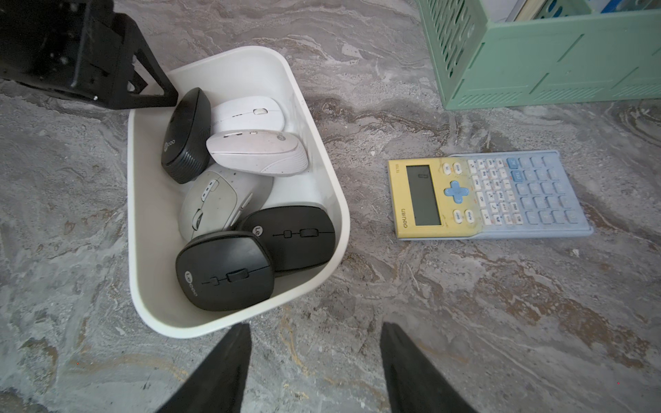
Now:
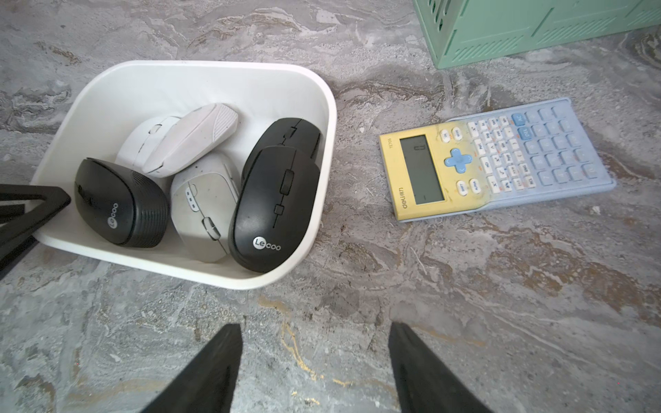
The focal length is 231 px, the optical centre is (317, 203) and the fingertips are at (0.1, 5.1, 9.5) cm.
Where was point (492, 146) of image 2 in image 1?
[487, 183]
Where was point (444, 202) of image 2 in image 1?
[441, 227]
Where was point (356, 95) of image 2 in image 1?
[370, 122]
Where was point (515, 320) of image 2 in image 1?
[496, 343]
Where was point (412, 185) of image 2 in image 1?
[414, 208]
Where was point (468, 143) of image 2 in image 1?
[466, 177]
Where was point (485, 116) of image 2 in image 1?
[483, 157]
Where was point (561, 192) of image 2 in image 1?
[545, 231]
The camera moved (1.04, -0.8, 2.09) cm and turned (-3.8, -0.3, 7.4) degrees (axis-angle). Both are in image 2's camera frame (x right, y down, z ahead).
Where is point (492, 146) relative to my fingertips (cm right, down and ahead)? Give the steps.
Same point in image 1: (487, 183)
Lens distortion: small
Corrected for the turn = (487, 183) rotated by (3.8, 0.3, -7.4) degrees = (486, 145)
Disparity in x = 486 - 492 = -6 px, too small to triangulate
Depth ~ 19.7 cm
Right of the camera ~ 15.0 cm
Down from the camera ~ -4.6 cm
Offset = (right, down, depth) - fingertips = (15.0, -4.6, 19.7) - (0.1, 5.1, 9.5) = (14.9, -9.7, 10.2) cm
Would the fingertips close on that exact spot? no
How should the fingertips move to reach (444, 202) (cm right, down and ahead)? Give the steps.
Same point in image 1: (441, 227)
Lens distortion: small
Corrected for the turn = (441, 227) rotated by (3.8, 0.3, -7.4) degrees = (443, 195)
Disparity in y = 195 - 202 = -7 px, too small to triangulate
Depth ~ 19.1 cm
Right of the camera = (x - centre x) * depth / focal length = (444 - 317) * 19.1 / 231 = 10.5 cm
Down from the camera = (y - centre y) * depth / focal length = (202 - 203) * 19.1 / 231 = -0.1 cm
Offset = (right, down, depth) - fingertips = (10.5, -0.1, 19.1) - (0.1, 5.1, 9.5) = (10.4, -5.2, 9.6) cm
Would the fingertips close on that exact spot? no
